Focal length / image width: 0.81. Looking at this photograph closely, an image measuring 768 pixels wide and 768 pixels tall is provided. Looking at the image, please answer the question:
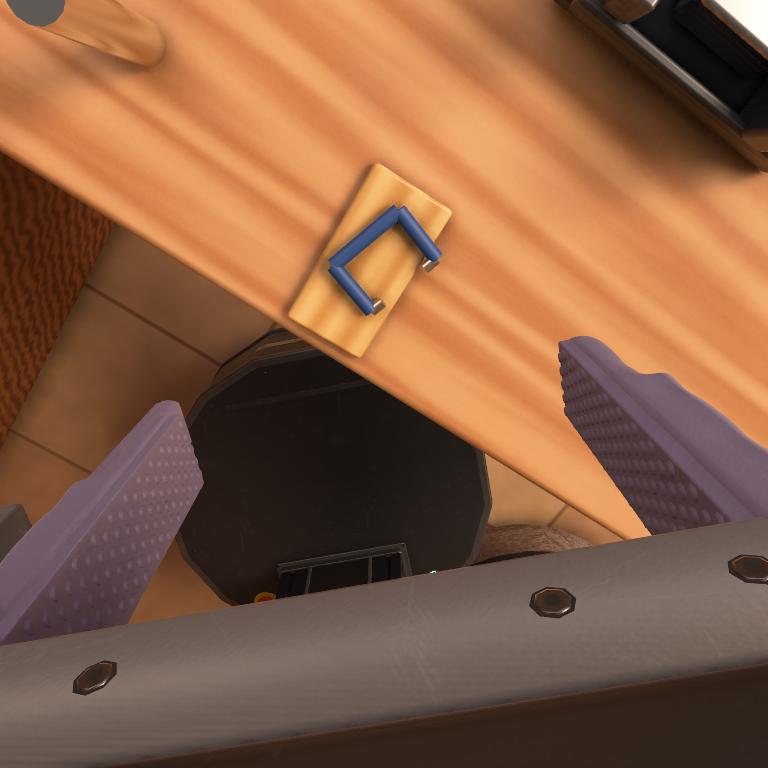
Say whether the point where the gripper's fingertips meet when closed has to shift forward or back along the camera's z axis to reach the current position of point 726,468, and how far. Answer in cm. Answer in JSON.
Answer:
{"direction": "back", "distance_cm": 8.5}

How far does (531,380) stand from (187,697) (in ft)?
1.36

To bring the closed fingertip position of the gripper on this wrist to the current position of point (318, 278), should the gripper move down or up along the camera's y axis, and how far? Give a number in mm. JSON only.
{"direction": "up", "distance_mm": 81}

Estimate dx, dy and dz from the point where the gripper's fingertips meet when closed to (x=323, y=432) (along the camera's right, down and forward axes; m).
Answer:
(-0.101, 0.074, 0.889)

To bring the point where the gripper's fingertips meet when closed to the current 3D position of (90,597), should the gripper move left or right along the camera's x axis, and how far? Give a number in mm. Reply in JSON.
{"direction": "left", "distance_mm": 54}

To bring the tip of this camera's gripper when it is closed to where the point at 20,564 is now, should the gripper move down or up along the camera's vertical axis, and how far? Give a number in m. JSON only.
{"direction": "down", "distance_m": 0.025}

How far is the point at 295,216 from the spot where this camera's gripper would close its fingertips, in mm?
268

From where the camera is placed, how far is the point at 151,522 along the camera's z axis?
15.2 cm

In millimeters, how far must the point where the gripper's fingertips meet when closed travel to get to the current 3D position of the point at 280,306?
270

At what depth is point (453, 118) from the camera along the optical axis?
1.304 ft

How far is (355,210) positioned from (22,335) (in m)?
0.90

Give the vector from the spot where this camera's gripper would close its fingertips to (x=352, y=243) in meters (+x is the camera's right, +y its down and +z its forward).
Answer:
(-0.018, -0.101, 0.222)

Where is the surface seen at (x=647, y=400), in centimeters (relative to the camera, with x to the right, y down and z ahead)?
(5.4, 0.3, 12.9)

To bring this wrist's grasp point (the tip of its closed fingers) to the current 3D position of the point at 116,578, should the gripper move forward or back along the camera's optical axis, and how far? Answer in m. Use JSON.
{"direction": "back", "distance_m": 0.052}

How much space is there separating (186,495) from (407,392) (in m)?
0.29

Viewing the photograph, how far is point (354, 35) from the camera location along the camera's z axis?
381mm

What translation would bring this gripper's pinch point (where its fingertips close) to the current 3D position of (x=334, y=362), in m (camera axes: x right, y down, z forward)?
(-0.079, -0.044, 0.846)

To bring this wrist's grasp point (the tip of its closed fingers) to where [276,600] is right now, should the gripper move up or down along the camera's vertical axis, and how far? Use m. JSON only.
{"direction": "down", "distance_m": 0.017}

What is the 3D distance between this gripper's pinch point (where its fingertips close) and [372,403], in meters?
0.87

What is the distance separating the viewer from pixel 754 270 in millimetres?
430
